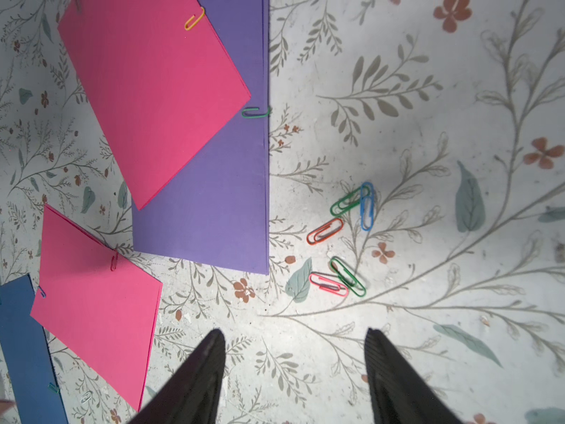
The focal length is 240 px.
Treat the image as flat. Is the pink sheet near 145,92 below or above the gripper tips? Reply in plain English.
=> In the image, the pink sheet near 145,92 is above the gripper tips.
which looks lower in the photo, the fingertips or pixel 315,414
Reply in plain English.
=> In the photo, pixel 315,414 appears lower than the fingertips.
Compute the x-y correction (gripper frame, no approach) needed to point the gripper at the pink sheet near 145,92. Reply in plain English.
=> To center the pink sheet near 145,92 on the tool axis, the gripper moves 135 millimetres left and 80 millimetres up.
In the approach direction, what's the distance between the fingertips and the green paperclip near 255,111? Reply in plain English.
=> 116 millimetres ahead.
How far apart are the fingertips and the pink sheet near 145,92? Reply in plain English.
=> approx 227 millimetres
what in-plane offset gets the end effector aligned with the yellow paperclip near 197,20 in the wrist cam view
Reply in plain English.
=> 78 millimetres left and 126 millimetres up to line up with the yellow paperclip near 197,20.
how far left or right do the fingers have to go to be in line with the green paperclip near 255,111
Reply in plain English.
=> 31 millimetres left, more or less.
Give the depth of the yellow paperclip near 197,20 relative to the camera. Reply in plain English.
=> Somewhere near 179 millimetres.
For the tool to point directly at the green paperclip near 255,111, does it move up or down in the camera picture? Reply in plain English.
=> Up, toward the green paperclip near 255,111.
